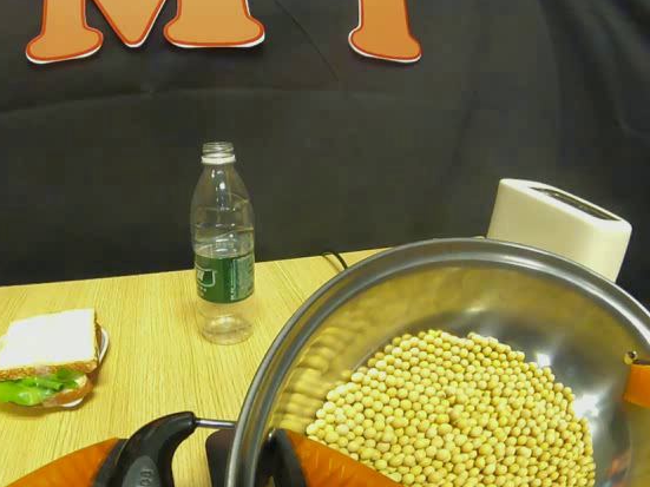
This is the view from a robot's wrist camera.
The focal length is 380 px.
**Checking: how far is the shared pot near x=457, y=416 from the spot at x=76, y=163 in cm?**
57.1 cm

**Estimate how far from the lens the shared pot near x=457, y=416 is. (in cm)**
16.9 cm

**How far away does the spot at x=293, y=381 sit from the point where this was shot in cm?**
15.1 cm

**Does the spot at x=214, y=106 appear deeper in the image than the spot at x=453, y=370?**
Yes

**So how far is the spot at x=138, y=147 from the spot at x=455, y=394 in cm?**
52.1 cm

